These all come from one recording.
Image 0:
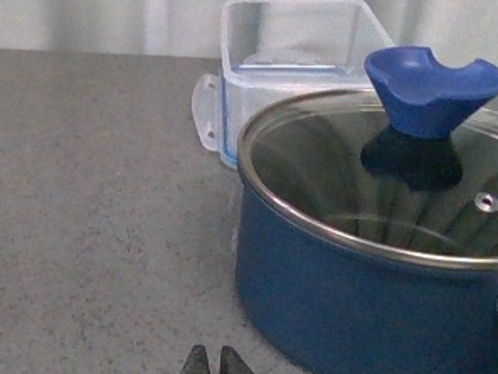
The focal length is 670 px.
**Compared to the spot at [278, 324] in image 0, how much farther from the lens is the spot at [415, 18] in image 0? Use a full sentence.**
Relative to the spot at [278, 324] in image 0, the spot at [415, 18] in image 0 is further back by 14.9 in.

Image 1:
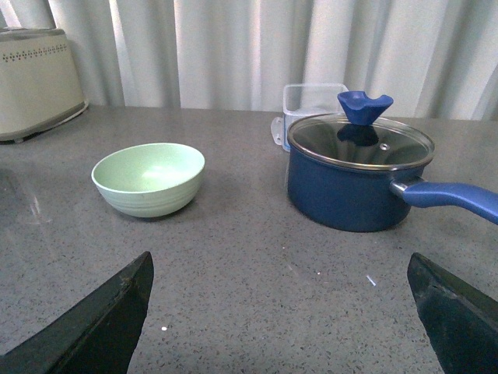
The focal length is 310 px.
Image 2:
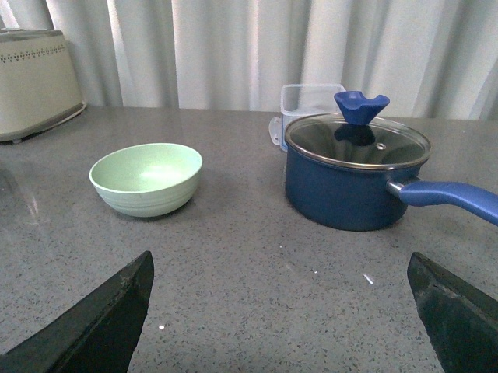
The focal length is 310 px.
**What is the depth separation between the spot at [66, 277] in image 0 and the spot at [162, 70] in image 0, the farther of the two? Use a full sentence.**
The offset in depth of the spot at [162, 70] in image 0 relative to the spot at [66, 277] in image 0 is 11.7 in.

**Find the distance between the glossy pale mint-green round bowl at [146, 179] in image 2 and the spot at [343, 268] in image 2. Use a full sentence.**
The distance of the glossy pale mint-green round bowl at [146, 179] in image 2 from the spot at [343, 268] in image 2 is about 11.3 in.

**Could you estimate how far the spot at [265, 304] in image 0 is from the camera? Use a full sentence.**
The spot at [265, 304] in image 0 has a depth from the camera of 13.2 in.

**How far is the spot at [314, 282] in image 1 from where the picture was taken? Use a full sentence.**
The distance from the camera to the spot at [314, 282] in image 1 comes out to 11.4 in.

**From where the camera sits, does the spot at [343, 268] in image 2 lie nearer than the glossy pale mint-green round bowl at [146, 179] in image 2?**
Yes.

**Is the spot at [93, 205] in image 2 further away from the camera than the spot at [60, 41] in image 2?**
No.

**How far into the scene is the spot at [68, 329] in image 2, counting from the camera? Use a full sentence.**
Along the camera's viewing axis, the spot at [68, 329] in image 2 is 2.6 in out.

